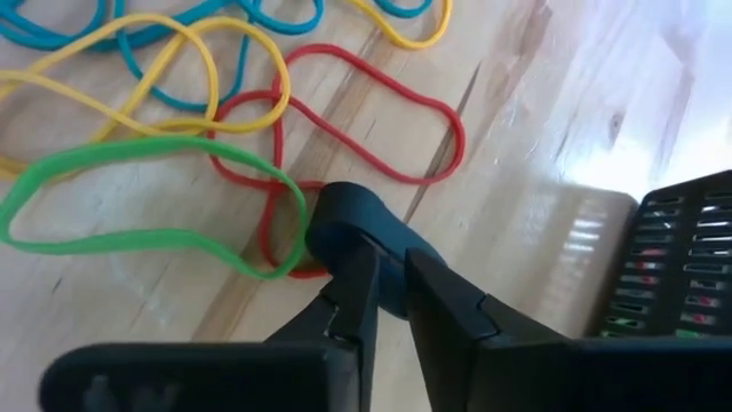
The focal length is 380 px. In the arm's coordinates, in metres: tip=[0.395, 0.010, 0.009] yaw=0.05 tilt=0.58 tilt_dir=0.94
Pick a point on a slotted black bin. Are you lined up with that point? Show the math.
Slotted black bin: pixel (667, 299)
Going straight down, the gripper lands at: (399, 267)
Gap right in the image ~ 0.117 m
Gap up in the image ~ -0.016 m
Image right, in the arm's axes = (cos(yaw), sin(yaw)) = (cos(0.05), sin(0.05)) = (0.999, 0.050)
Image up, in the arm's axes = (-sin(yaw), cos(yaw)) = (-0.050, 0.999)
Move = gap right * image right + gap up * image up = 0.117 * (0.999, 0.050) + (-0.016) * (-0.050, 0.999) = (0.118, -0.010) m
Target = tip + move = (0.395, 0.010) + (0.118, -0.010) = (0.513, 0.000) m
Length of the move = sqrt(0.118**2 + (-0.010)**2) = 0.118 m
Lined up (within 0.02 m)? 0.118 >= 0.02, so no
